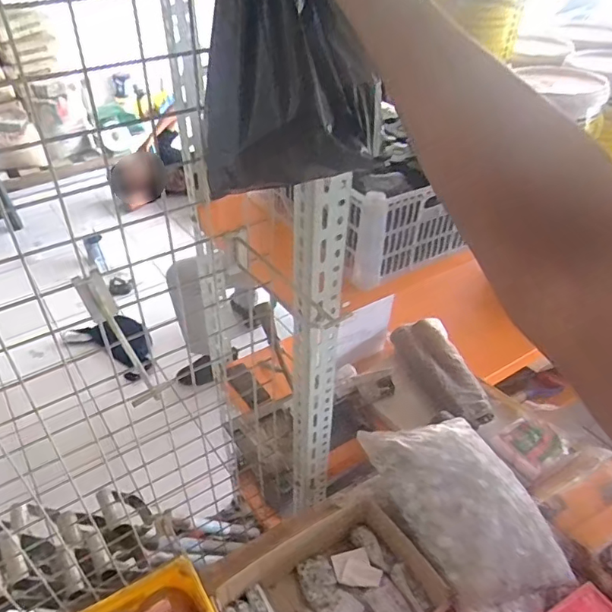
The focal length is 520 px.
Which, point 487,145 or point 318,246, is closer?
point 487,145

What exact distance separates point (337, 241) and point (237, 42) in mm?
312

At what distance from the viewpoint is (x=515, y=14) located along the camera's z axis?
3.096ft

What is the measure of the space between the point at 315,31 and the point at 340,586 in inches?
29.18

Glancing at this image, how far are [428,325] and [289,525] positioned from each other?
0.600 meters

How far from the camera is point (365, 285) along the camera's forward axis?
77.7cm

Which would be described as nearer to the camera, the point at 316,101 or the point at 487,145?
the point at 487,145

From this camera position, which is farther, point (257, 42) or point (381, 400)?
point (381, 400)

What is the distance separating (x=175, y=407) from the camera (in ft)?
6.571

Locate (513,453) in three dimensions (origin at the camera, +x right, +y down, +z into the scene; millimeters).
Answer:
(399, 288, 1004)

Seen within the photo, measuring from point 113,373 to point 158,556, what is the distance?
1.370 meters

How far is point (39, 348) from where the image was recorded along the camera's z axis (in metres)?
2.173

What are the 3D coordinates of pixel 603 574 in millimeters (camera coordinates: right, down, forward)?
(462, 421, 805)

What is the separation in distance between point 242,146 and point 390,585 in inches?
26.84

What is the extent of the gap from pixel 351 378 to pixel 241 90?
778mm

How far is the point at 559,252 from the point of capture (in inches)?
10.81

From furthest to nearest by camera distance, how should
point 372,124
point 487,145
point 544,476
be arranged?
point 544,476
point 372,124
point 487,145

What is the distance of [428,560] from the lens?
73.8 cm

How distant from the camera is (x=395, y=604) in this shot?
2.474ft

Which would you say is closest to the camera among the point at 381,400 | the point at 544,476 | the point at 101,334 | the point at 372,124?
the point at 372,124

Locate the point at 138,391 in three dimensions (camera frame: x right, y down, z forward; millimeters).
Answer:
(-701, 359, 2088)

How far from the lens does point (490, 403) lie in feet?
3.630

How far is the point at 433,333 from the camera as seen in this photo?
1224mm
